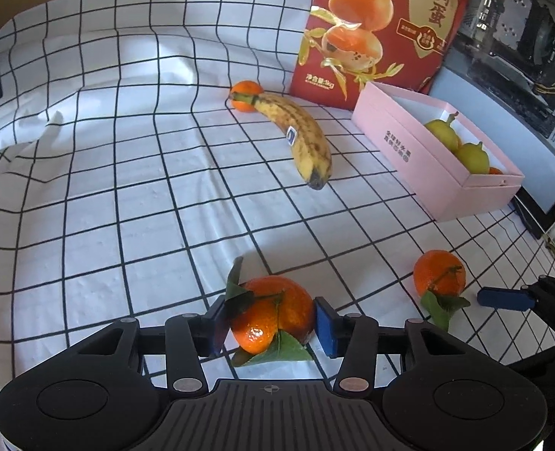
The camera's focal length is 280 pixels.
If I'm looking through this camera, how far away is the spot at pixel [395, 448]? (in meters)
approx. 0.039 meters
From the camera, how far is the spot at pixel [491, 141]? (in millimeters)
approx. 334 millimeters
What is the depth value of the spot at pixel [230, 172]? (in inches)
approx. 9.8 inches
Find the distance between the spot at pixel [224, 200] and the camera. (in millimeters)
approx. 225 millimeters
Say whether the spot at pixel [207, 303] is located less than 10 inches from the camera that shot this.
yes
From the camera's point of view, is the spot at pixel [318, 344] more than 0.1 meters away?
yes
